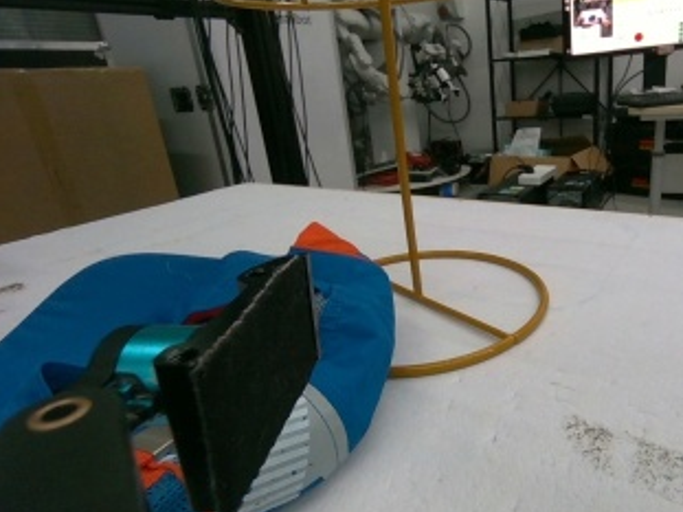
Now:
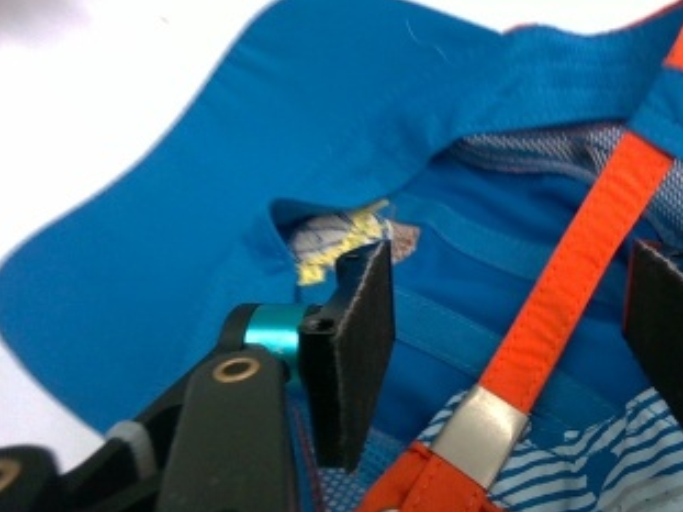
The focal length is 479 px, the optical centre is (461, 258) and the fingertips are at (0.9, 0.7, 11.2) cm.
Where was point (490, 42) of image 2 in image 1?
[215, 264]
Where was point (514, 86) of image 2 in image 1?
[227, 278]
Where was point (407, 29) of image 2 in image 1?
[166, 268]
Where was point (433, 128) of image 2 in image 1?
[178, 312]
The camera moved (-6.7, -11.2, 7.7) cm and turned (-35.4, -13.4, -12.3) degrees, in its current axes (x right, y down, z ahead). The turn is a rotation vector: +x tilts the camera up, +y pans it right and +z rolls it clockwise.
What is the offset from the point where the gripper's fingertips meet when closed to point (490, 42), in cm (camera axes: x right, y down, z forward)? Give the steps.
Same point in image 1: (215, 264)
Lens distortion: small
Without the rotation = (215, 264) rotated by (35.4, 13.4, 12.3) degrees = (346, -110)
Shift in y = -110 - 42 = -152 px
Pixels from centre = -110 - 258 = -368 px
Depth = (focal length * move down - pixels from centre * move ahead) / shift = (479 * (-11.2) - (-368) * 7.7) / (-152) = (-5364.8 - (-2833.6)) / (-152) = -2531.2 / (-152) = 16.7 cm
Right of the camera = (x - centre x) * depth / focal length = (490 - 461) * 16.7 / 479 = 1.0 cm
Down from the camera = (y - centre y) * depth / focal length = (42 - 258) * 16.7 / 479 = -7.5 cm
Offset = (right, down, depth) - fingertips = (1.0, -7.5, 16.7) - (0.9, 0.7, 11.2) = (0.1, -8.2, 5.5) cm
Between the fingers? no
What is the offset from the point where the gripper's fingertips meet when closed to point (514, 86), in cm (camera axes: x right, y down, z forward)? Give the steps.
Same point in image 1: (227, 278)
Lens distortion: small
Without the rotation = (227, 278) rotated by (35.4, 13.4, 12.3) degrees = (358, -88)
Shift in y = -88 - 86 = -174 px
Pixels from centre = -88 - 258 = -346 px
Depth = (focal length * move down - pixels from centre * move ahead) / shift = (479 * (-11.2) - (-346) * 7.7) / (-174) = (-5364.8 - (-2664.2)) / (-174) = -2700.6 / (-174) = 15.5 cm
Right of the camera = (x - centre x) * depth / focal length = (514 - 461) * 15.5 / 479 = 1.7 cm
Down from the camera = (y - centre y) * depth / focal length = (86 - 258) * 15.5 / 479 = -5.6 cm
Offset = (right, down, depth) - fingertips = (1.7, -5.6, 15.5) - (0.9, 0.7, 11.2) = (0.8, -6.3, 4.3) cm
Between the fingers? no
